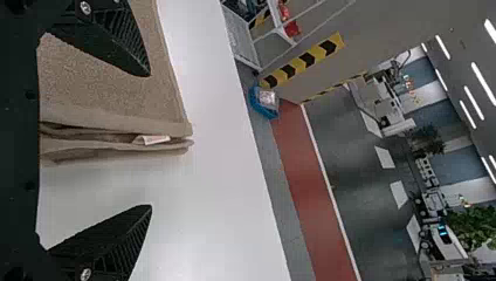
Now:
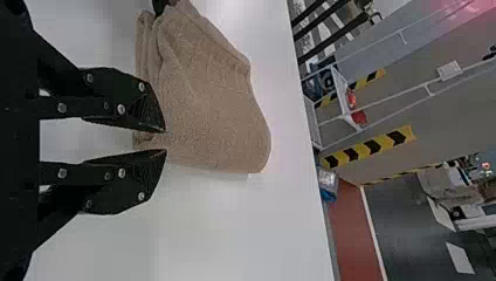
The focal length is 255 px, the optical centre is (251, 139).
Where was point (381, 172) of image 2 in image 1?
[318, 86]
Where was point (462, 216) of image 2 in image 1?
[388, 123]
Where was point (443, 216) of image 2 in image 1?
[373, 125]
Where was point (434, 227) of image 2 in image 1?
[366, 136]
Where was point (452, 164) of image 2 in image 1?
[380, 80]
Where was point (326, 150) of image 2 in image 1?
[265, 70]
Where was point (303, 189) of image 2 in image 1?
[213, 50]
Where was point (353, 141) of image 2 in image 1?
[290, 56]
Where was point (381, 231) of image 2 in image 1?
[322, 142]
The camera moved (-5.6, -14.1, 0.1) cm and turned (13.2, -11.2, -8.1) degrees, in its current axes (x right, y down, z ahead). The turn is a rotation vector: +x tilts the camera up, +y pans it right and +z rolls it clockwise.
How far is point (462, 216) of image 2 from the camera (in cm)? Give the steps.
Match in image 1: (388, 123)
Lens distortion: small
Corrected for the turn = (388, 123) rotated by (-13.2, 11.2, 8.1) degrees = (462, 211)
Parallax in y = 211 − 216 = -5 px, too small to triangulate
Depth ≈ 708.0 cm
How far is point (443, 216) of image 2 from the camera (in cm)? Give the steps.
Match in image 1: (373, 125)
Lens distortion: small
Corrected for the turn = (373, 125) rotated by (-13.2, 11.2, 8.1) degrees = (442, 210)
Parallax in y = 210 − 216 = -6 px, too small to triangulate
Depth ≈ 614.4 cm
